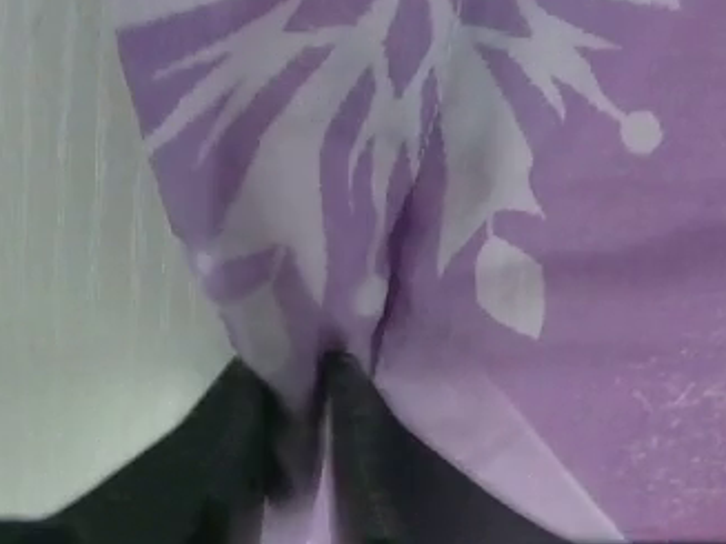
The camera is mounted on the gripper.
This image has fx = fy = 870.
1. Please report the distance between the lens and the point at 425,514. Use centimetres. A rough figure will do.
Roughly 8 centimetres.
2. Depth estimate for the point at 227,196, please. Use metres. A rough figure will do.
0.12 metres.
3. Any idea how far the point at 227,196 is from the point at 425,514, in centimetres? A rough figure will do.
I get 6 centimetres.
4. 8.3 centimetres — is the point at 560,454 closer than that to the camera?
No
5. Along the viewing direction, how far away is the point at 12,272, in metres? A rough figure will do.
Its depth is about 0.12 metres.
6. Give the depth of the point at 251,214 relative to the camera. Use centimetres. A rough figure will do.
Somewhere near 12 centimetres.
